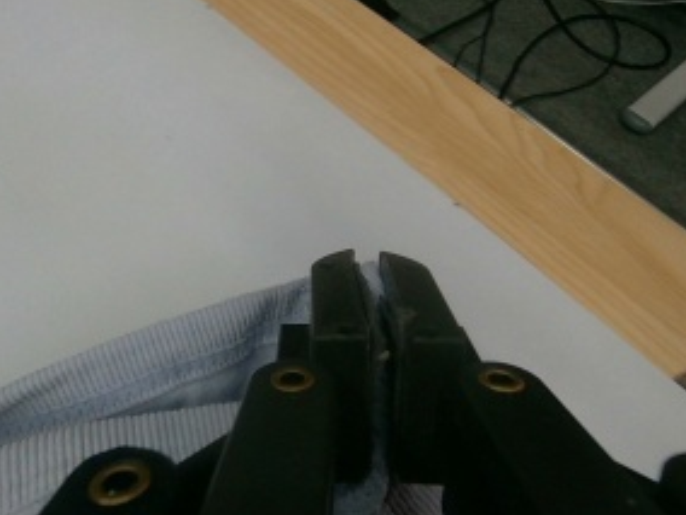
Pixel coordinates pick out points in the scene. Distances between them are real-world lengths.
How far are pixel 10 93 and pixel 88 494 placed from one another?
29.2cm

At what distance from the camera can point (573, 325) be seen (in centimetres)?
24.2

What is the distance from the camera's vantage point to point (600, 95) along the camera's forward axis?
1.288m

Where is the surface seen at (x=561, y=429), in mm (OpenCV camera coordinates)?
(27, 21, 65)

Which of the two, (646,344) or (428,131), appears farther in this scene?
(428,131)

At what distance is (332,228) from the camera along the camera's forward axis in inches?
9.99

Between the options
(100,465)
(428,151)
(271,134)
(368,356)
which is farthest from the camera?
(428,151)

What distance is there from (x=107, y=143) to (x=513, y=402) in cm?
25.5

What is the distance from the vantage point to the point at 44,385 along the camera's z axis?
0.186m

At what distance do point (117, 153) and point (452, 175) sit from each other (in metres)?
0.182

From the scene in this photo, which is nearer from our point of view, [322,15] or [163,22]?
[163,22]

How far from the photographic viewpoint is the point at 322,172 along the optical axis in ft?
0.885

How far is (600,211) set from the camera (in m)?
0.301

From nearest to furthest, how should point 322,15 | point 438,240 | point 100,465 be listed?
point 100,465 → point 438,240 → point 322,15

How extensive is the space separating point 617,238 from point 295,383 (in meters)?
0.269

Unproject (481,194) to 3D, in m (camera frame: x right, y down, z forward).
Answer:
(0.077, -0.035, 0.299)

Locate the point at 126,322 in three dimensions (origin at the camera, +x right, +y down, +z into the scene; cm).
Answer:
(-9.3, 2.8, 21.9)

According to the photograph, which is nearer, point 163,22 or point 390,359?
point 390,359

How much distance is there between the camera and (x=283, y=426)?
0.064m

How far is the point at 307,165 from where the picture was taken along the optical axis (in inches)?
10.68

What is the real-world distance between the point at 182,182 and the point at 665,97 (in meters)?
1.331

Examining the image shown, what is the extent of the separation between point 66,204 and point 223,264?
84 millimetres

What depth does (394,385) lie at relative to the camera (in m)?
0.083
